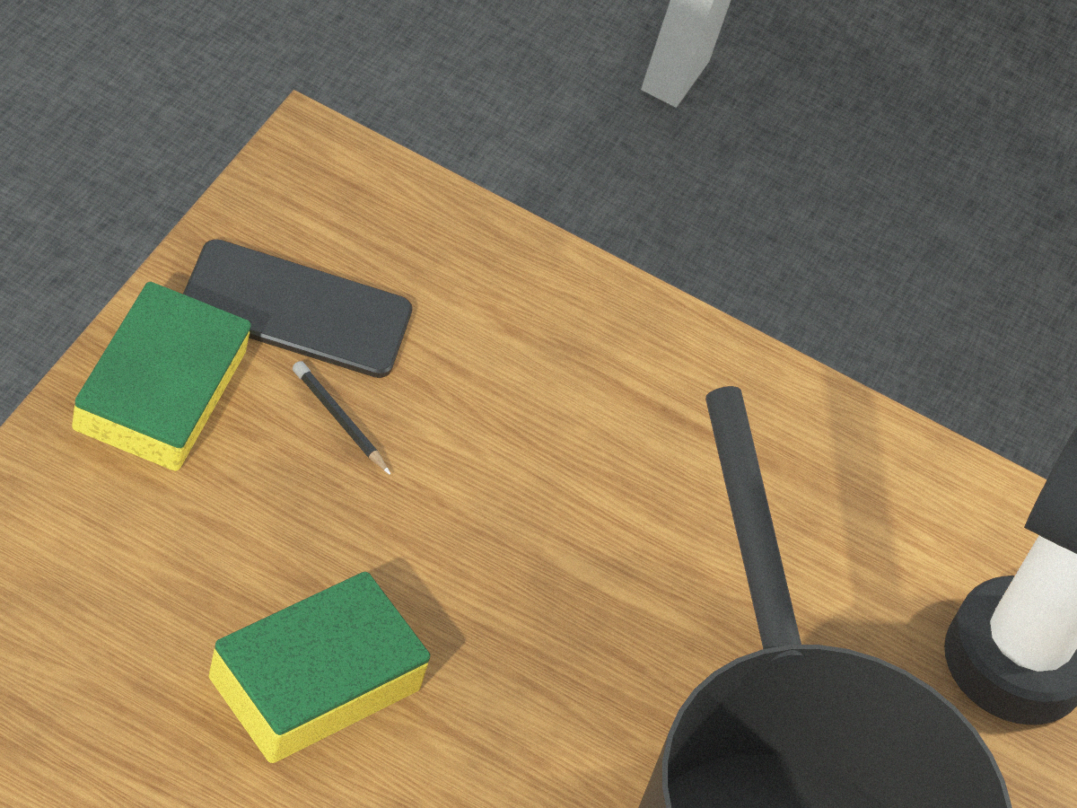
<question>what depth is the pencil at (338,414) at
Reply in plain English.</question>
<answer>The camera is 6 ft from the pencil at (338,414).</answer>
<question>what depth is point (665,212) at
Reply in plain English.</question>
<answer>The camera is 10 ft from point (665,212).</answer>
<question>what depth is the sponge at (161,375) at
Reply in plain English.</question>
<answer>The camera is 6 ft from the sponge at (161,375).</answer>
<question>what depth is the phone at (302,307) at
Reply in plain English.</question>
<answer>The camera is 6 ft from the phone at (302,307).</answer>
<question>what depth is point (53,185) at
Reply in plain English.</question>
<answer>The camera is 10 ft from point (53,185).</answer>
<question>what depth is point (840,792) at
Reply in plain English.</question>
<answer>The camera is 5 ft from point (840,792).</answer>
